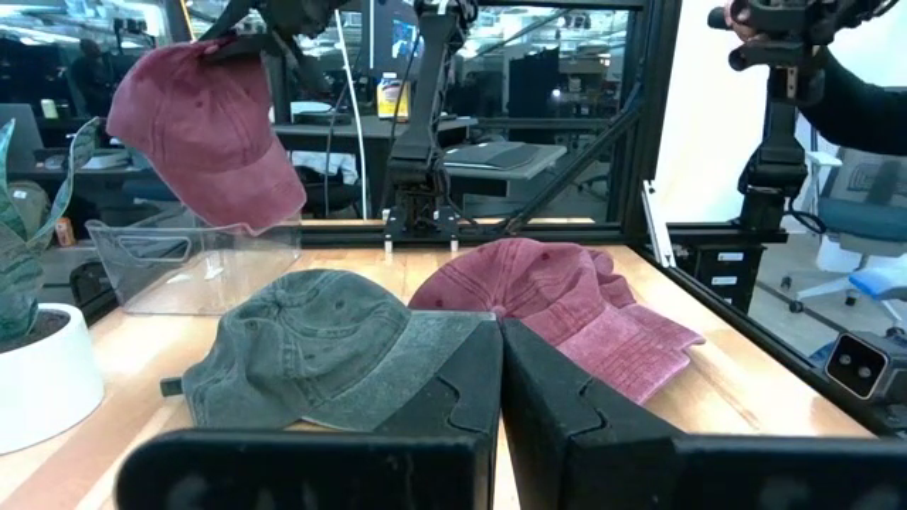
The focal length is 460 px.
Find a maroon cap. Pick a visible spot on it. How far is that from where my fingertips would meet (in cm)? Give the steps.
Where the fingertips would meet: at (500, 340), depth ≈ 11.0 cm
Maroon cap: at (206, 128), depth ≈ 46.1 cm
Forward = object depth - fingertip depth = 46.1 - 11.0 = 35.1 cm
Right of the fingertips ≈ -26.4 cm
Down from the fingertips ≈ -15.3 cm
Distance = √(forward² + right² + down²) = √(35.1² + (-26.4)² + (-15.3)²) = 46.5 cm
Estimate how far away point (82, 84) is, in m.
2.98
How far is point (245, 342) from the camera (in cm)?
36.8
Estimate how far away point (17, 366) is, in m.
0.31
